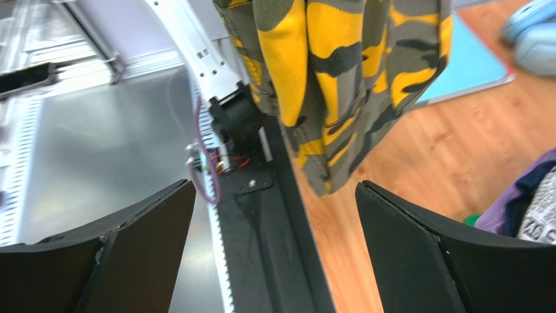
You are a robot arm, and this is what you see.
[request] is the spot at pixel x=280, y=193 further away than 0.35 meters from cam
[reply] Yes.
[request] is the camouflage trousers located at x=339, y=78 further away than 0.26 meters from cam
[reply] No.
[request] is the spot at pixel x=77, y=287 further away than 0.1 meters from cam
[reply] No.
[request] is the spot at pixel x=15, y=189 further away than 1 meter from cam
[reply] No.
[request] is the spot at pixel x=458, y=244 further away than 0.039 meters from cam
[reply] Yes.
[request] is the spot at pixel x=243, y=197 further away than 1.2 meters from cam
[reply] No.
